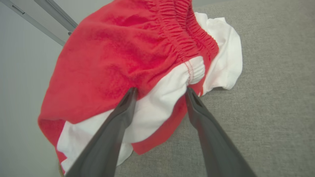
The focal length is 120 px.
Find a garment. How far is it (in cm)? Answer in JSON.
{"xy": [122, 54], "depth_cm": 9.9}
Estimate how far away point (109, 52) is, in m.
0.100
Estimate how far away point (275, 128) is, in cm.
10.3
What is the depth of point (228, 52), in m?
0.129
